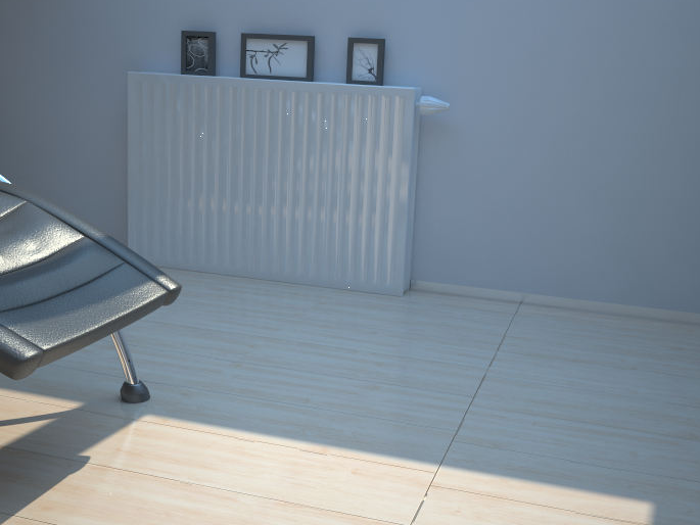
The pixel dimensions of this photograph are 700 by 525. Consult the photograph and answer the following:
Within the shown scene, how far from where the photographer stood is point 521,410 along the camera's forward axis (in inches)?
95.4

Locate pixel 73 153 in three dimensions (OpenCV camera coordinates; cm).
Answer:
(-121, -48, 396)

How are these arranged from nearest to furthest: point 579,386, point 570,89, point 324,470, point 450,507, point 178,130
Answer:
point 450,507 → point 324,470 → point 579,386 → point 570,89 → point 178,130

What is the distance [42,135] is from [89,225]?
1952 mm

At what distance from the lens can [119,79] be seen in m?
3.82

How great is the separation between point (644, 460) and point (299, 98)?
1.93 metres

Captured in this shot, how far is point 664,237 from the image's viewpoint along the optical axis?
10.8 feet

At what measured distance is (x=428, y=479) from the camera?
200 centimetres

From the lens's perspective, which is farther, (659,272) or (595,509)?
(659,272)

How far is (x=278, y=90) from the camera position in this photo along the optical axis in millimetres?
3485

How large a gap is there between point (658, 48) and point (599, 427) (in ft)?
4.96

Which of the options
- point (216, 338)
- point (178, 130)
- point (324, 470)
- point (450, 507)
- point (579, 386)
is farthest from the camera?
point (178, 130)

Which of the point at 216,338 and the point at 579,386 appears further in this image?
the point at 216,338

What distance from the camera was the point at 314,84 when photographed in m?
3.44

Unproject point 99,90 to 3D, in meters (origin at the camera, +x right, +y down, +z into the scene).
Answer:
(-1.07, -0.74, 3.86)

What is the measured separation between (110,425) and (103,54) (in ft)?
6.92

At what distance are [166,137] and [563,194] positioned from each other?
159cm

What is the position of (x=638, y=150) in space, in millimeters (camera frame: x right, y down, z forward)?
(1039, -404, 3257)

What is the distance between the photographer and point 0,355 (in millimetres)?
1621

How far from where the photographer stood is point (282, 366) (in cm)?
267

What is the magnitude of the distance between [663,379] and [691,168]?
0.89m

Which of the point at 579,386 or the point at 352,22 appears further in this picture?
the point at 352,22

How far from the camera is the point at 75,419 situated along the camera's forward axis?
2228 millimetres
